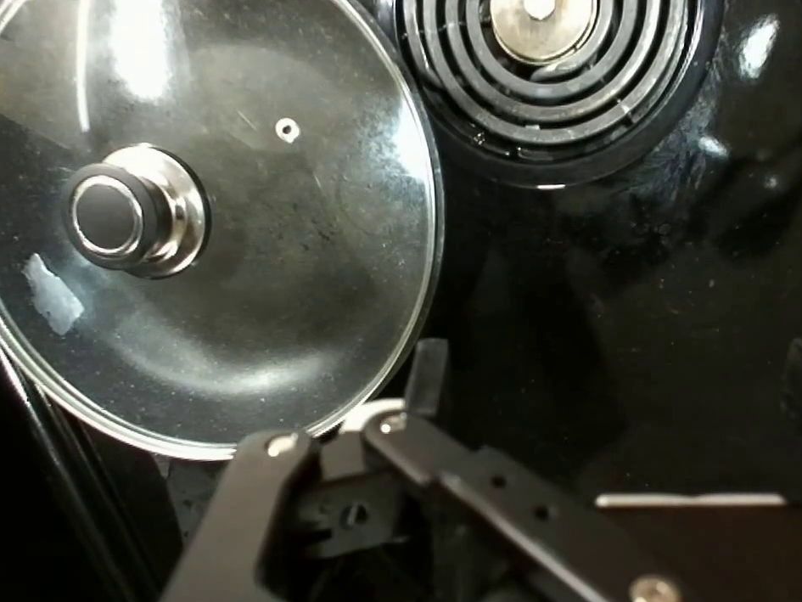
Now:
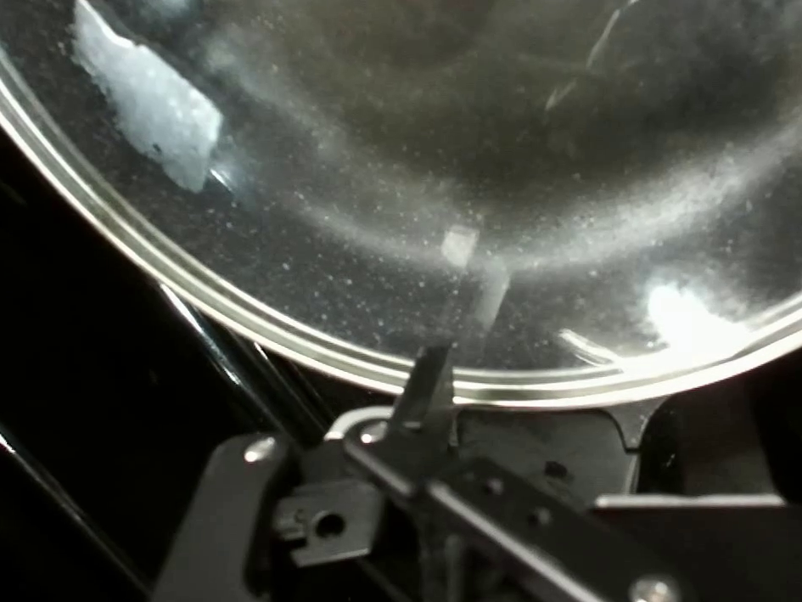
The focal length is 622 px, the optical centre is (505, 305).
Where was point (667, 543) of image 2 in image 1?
on the gripper
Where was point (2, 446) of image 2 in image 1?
out of view
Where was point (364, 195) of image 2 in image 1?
[162, 352]
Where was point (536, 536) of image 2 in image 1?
on the gripper
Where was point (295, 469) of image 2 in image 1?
on the gripper
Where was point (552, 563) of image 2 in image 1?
on the gripper
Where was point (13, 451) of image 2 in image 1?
out of view
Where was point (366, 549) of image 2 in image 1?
on the gripper
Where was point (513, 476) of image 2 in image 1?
on the gripper
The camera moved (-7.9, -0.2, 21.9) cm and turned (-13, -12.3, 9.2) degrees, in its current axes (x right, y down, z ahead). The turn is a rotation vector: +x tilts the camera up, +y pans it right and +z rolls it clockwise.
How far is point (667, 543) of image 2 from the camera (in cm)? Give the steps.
Same point in image 1: it moves with the camera, so can't triangulate
Depth ≈ 8.7 cm
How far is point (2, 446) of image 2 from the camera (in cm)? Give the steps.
Same point in image 1: out of view, so can't triangulate
Depth ≈ 23.4 cm
